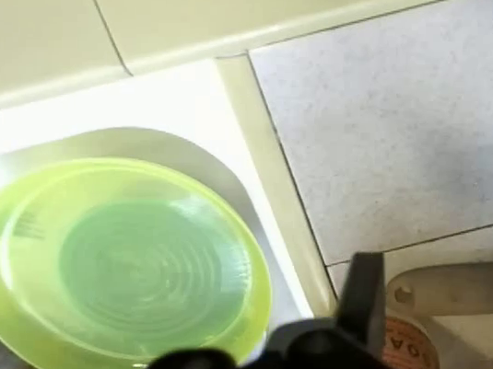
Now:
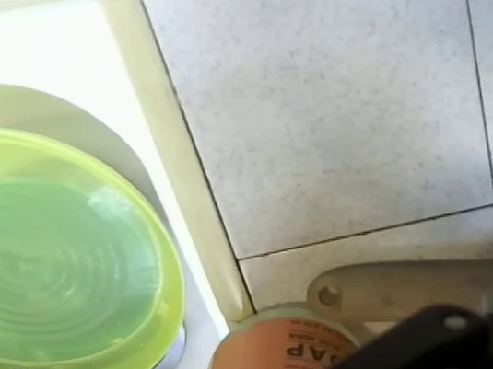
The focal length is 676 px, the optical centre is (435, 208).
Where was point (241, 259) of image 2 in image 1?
[329, 265]
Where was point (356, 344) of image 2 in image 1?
[425, 336]
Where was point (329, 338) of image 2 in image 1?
[405, 330]
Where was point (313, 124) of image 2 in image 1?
[388, 152]
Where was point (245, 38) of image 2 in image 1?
[332, 84]
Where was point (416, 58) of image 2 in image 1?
[472, 93]
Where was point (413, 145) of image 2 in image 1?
[471, 165]
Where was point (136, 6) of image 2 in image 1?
[245, 64]
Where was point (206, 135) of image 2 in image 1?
[301, 164]
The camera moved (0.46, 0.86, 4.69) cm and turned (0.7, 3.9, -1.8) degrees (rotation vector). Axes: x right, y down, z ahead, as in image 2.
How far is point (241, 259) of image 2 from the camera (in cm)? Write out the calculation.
Match in image 1: (329, 265)
Lens distortion: small
Without the rotation = (329, 265) rotated by (-0.7, -3.9, 1.8) degrees = (279, 270)
Disparity in x = 279 - 241 = 38 px
Pixels from centre = 279 - 435 = -156 px
Depth = (focal length × move right - pixels from centre × move ahead) / disparity = (676 × 0.46 - (-156) × 4.69) / 38 = (310.96 - (-731.64)) / 38 = 1042.6 / 38 = 27.4 cm
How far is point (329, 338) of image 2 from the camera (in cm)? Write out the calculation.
Match in image 1: (405, 330)
Lens distortion: small
Without the rotation = (405, 330) rotated by (-0.7, -3.9, 1.8) degrees = (355, 338)
Disparity in x = 355 - 329 = 26 px
Pixels from centre = 355 - 435 = -80 px
Depth = (focal length × move right - pixels from centre × move ahead) / disparity = (676 × 0.46 - (-80) × 4.69) / 26 = (310.96 - (-375.2)) / 26 = 686.16 / 26 = 26.4 cm
